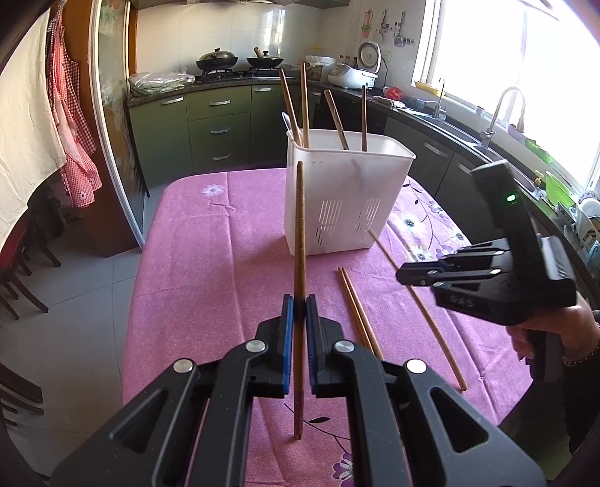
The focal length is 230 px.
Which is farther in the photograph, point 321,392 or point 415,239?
point 415,239

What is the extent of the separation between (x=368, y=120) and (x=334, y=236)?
107.5 cm

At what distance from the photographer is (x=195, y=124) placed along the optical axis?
1346 mm

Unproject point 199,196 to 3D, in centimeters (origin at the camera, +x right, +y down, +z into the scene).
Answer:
(-18.5, -9.2, 39.9)

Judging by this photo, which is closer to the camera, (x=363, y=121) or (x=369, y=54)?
(x=363, y=121)

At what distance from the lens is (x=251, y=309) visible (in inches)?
10.10

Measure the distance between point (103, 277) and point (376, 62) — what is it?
226.3cm

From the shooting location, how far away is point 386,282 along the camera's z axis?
30.1 centimetres

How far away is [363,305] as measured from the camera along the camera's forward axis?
27.3cm

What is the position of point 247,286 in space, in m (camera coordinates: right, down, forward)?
(-0.062, 0.051, 0.277)

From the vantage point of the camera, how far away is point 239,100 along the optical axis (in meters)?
1.371

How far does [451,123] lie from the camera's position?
1.073 m

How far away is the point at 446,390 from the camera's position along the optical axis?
5.0 centimetres

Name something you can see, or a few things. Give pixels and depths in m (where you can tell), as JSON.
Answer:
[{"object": "white plastic utensil holder", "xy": [347, 195], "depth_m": 0.251}, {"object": "dark brown chopstick", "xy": [299, 232]}, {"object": "worktop", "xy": [195, 262], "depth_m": 0.294}]

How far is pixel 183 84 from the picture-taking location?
1.175m

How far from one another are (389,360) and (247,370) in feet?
0.706

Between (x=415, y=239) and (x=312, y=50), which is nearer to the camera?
(x=415, y=239)

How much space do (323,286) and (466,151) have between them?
0.846 meters
